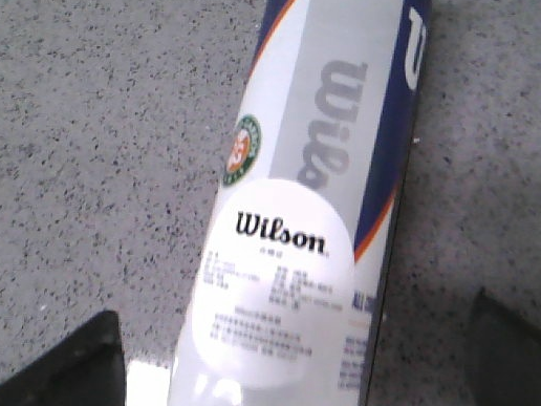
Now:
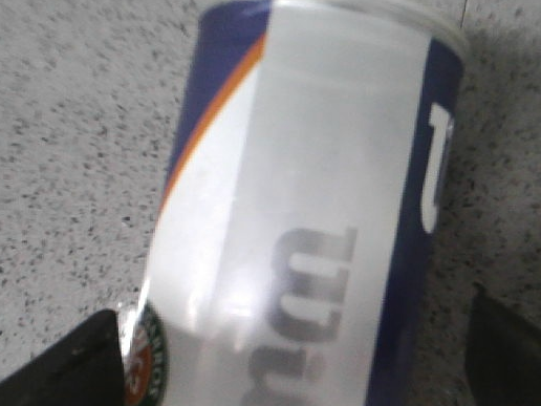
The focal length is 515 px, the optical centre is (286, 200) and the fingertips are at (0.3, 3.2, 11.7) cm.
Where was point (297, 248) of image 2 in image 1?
[335, 69]
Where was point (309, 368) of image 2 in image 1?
[341, 133]
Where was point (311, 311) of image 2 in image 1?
[342, 103]
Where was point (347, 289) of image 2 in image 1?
[362, 95]
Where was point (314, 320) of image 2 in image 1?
[344, 108]
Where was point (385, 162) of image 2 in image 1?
[383, 31]
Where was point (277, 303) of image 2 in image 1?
[323, 98]
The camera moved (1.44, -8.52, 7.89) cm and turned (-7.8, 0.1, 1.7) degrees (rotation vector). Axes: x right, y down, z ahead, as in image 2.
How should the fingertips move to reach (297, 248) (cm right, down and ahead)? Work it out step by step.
Match in image 1: (335, 69)
Lens distortion: small
With the camera's turn undone = (335, 69) rotated by (7.8, -0.1, -1.7) degrees = (331, -10)
Parallax in y = -10 − 248 = -258 px
Pixels from centre = -10 − 200 = -210 px
Depth = (focal length × move down − pixels from centre × move ahead) ÷ parallax = (515 × (-8.52) − (-210) × 7.89) ÷ (-258) = (-4387.8 − (-1656.9)) ÷ (-258) = -2730.9 ÷ (-258) = 10.6 cm
Right of the camera = (x − centre x) × depth ÷ focal length = (297 − 286) × 10.6 ÷ 515 = 0.2 cm
Down from the camera = (y − centre y) × depth ÷ focal length = (248 − 200) × 10.6 ÷ 515 = 1.0 cm
From the fingertips = (right, down, depth) − fingertips = (0.2, 1.0, 10.6) − (0.3, 3.2, 11.7) = (-0.1, -2.2, -1.1) cm
Is that point where the fingertips would close? no
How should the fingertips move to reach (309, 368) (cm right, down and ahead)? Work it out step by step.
Match in image 1: (341, 133)
Lens distortion: small
With the camera's turn undone = (341, 133) rotated by (7.8, -0.1, -1.7) degrees = (338, 58)
Parallax in y = 58 − 368 = -310 px
Pixels from centre = 58 − 200 = -142 px
Depth = (focal length × move down − pixels from centre × move ahead) ÷ parallax = (515 × (-8.52) − (-142) × 7.89) ÷ (-310) = (-4387.8 − (-1120.38)) ÷ (-310) = -3267.42 ÷ (-310) = 10.5 cm
Right of the camera = (x − centre x) × depth ÷ focal length = (309 − 286) × 10.5 ÷ 515 = 0.5 cm
Down from the camera = (y − centre y) × depth ÷ focal length = (368 − 200) × 10.5 ÷ 515 = 3.4 cm
From the fingertips = (right, down, depth) − fingertips = (0.5, 3.4, 10.5) − (0.3, 3.2, 11.7) = (0.2, 0.2, -1.2) cm
Is that point where the fingertips would close? yes
